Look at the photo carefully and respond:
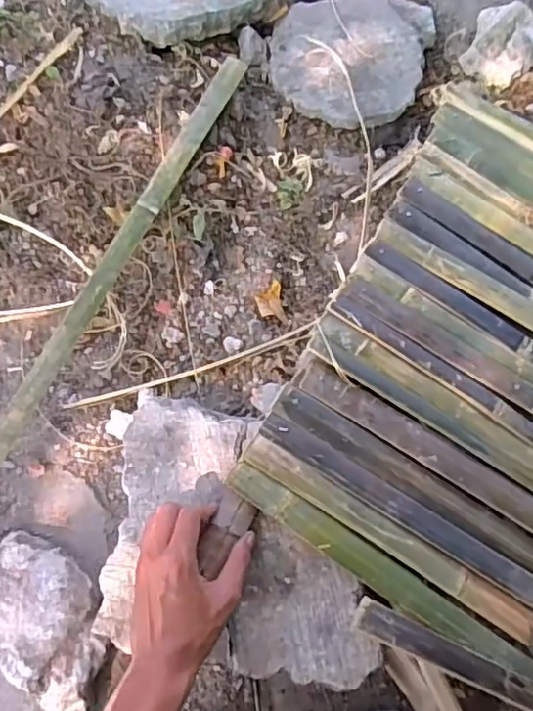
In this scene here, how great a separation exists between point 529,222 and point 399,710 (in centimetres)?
53.9

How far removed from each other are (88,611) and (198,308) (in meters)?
0.339

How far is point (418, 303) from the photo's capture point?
650 mm

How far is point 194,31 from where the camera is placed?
761 millimetres

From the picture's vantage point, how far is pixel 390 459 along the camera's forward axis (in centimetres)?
58.6

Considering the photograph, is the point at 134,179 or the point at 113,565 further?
the point at 134,179

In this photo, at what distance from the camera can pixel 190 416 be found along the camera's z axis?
62.0 centimetres

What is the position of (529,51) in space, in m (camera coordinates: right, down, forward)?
(0.336, -0.388, 0.781)

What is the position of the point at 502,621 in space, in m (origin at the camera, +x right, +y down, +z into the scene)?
(0.213, 0.241, 0.541)

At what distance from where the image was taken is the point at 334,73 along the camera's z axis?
2.513 feet

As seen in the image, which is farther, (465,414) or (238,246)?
(238,246)

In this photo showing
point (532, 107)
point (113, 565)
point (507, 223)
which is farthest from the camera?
point (532, 107)

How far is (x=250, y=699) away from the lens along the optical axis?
1.962 feet

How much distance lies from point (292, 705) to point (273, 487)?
0.227m

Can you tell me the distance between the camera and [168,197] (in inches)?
28.21

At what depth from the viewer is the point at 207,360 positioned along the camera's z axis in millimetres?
689

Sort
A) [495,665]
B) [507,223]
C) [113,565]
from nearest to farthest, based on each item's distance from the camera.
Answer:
[495,665], [113,565], [507,223]

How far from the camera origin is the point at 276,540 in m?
0.581

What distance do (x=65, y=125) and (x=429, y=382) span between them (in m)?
0.504

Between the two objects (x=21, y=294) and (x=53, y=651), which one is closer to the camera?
(x=53, y=651)

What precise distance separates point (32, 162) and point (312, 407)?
0.441 m

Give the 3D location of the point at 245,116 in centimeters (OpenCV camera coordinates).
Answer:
(-2.5, -29.4, 75.6)

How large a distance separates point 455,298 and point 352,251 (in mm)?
136
